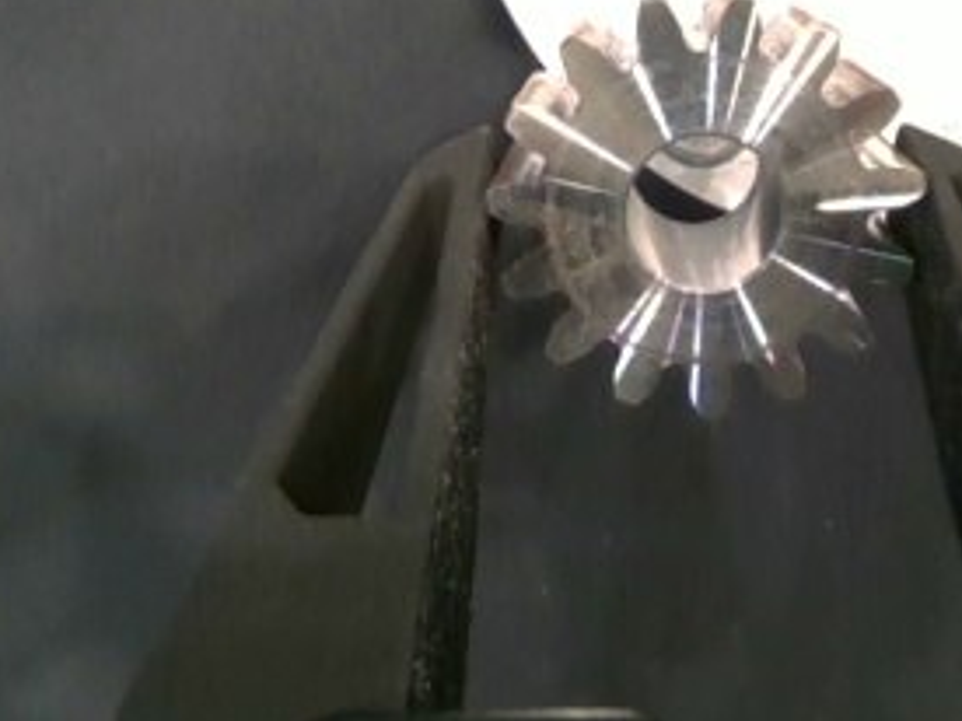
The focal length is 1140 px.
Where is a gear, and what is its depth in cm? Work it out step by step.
Location: (704, 176)
Edge pixels: (511, 149), (899, 255)
Span in pixels = sqrt((899 - 511)^2 + (255 - 149)^2) = 402 px
Actual span: about 3.9 cm
Depth = focal length * actual span / span in pixels = 1140 * 3.9 / 402 = 11.1 cm
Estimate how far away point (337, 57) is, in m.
0.191
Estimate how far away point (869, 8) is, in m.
0.170
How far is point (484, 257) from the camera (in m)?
0.108
